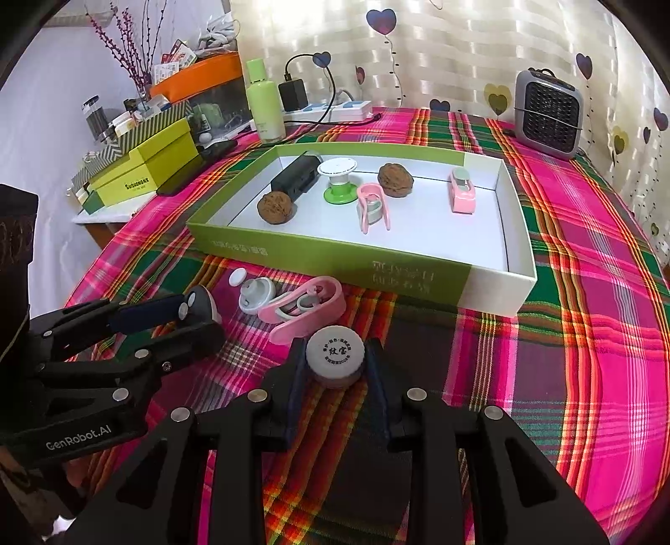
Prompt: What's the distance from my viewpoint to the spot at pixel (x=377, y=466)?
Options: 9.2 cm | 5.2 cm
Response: 9.2 cm

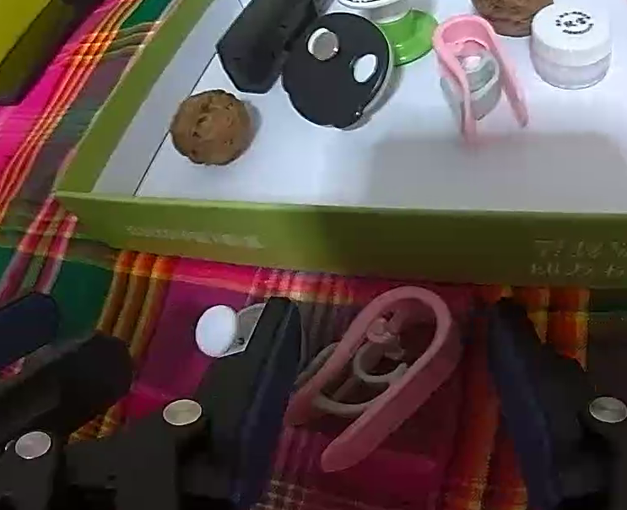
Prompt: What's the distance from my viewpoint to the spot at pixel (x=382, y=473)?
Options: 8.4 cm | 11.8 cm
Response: 11.8 cm

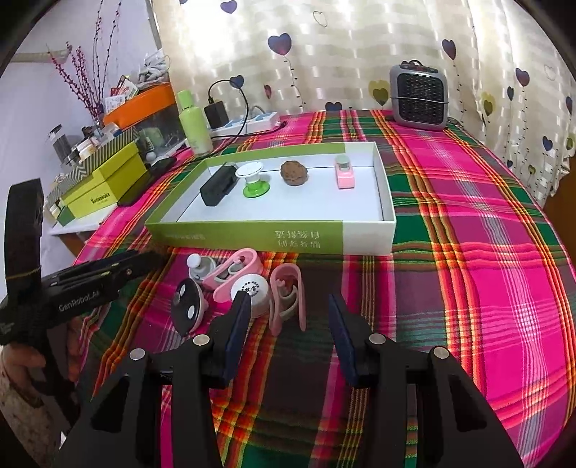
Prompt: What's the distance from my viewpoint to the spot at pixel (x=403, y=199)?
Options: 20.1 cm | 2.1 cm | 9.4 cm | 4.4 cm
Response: 20.1 cm

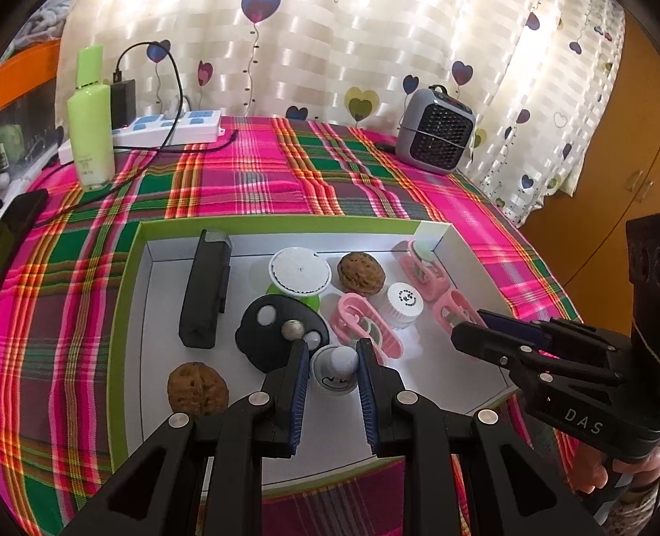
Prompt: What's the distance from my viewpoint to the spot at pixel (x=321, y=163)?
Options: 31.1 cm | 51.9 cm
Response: 31.1 cm

